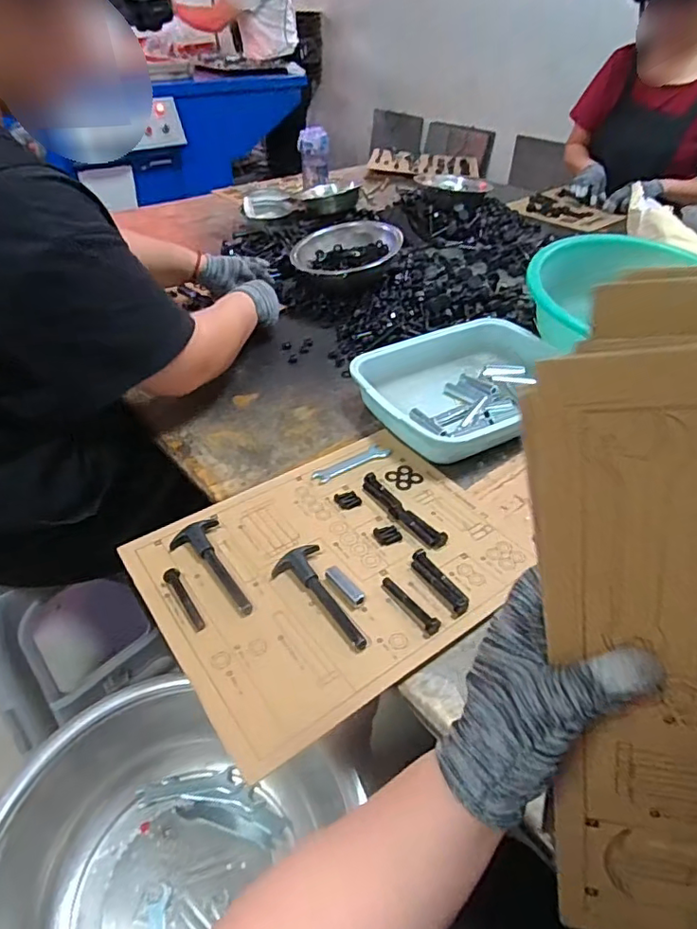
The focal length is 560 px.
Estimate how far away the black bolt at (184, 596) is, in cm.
54.7
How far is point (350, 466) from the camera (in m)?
0.718
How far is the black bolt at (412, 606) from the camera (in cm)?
54.3
